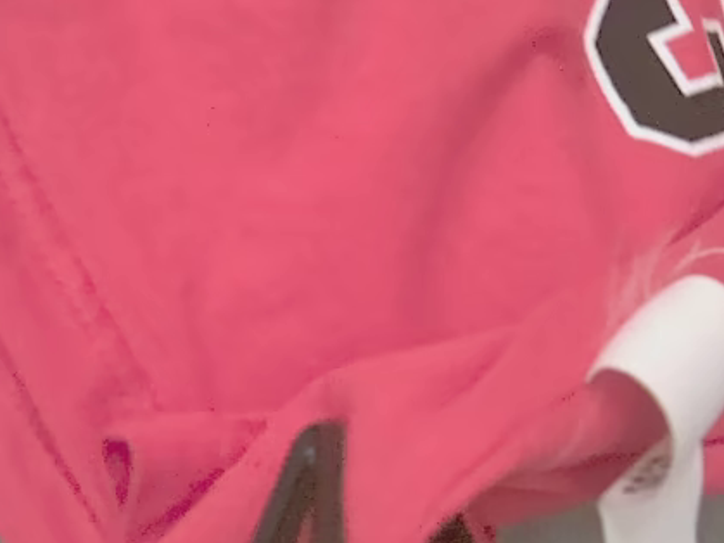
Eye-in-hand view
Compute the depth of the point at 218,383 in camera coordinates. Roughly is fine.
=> about 13 centimeters
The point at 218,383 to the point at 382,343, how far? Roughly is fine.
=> about 3 centimeters
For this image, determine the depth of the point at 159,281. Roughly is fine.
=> about 13 centimeters
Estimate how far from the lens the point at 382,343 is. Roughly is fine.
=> about 14 centimeters
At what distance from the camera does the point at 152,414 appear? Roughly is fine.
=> about 12 centimeters
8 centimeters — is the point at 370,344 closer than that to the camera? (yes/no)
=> no
